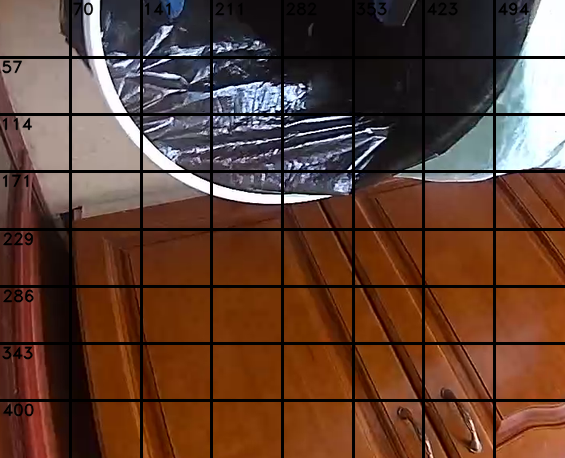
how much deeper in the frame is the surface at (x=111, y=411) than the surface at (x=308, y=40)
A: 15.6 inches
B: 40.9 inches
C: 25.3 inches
A
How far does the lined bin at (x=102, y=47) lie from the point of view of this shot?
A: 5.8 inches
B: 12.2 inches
A
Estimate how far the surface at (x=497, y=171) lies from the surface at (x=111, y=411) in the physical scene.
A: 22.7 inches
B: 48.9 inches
A
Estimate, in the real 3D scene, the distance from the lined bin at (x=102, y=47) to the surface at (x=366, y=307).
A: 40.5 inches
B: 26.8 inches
B
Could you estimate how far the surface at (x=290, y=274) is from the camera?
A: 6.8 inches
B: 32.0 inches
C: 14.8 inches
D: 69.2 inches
B
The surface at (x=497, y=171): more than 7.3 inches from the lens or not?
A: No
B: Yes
B
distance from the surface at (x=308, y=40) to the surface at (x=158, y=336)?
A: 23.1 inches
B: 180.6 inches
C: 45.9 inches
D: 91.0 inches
A
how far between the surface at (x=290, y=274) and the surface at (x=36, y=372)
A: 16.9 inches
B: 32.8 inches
A
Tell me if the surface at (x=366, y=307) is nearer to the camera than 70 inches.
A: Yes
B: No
A
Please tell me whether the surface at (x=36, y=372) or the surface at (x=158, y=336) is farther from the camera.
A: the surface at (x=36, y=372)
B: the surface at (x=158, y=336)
B
